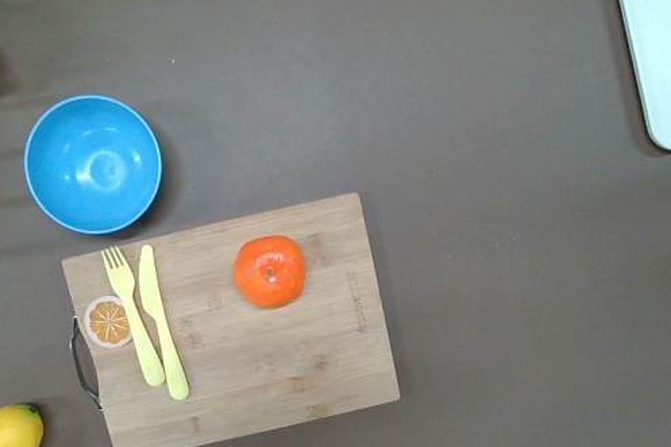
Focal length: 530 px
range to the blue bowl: 21.7 inches
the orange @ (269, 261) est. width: 2.8 inches
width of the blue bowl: 5.3 inches
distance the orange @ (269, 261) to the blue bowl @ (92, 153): 8.8 inches
